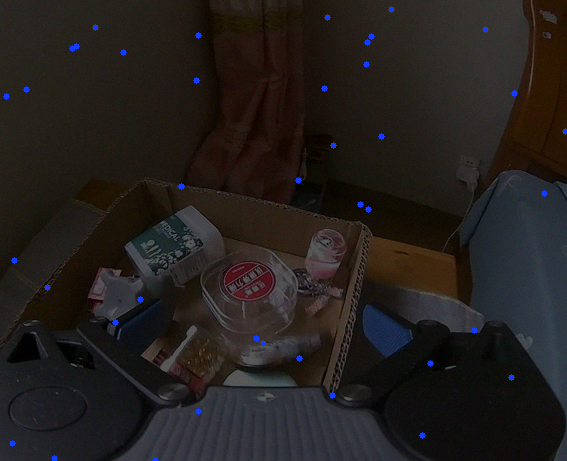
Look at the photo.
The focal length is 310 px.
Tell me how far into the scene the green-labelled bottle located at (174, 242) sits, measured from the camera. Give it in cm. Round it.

The camera is 27 centimetres from the green-labelled bottle located at (174, 242).

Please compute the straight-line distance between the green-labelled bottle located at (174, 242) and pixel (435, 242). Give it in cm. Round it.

roughly 111 centimetres

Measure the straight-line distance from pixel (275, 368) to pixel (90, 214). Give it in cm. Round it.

The distance is about 33 centimetres.

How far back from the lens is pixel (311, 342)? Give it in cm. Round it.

That's 24 centimetres.

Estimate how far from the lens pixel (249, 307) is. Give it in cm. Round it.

Pixel (249, 307) sits about 23 centimetres away.

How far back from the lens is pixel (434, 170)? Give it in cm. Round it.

Close to 106 centimetres.

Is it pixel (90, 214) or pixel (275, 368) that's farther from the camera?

Pixel (90, 214) is farther.

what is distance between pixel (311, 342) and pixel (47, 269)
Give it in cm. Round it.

That's roughly 33 centimetres.

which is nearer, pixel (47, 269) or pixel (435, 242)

pixel (47, 269)

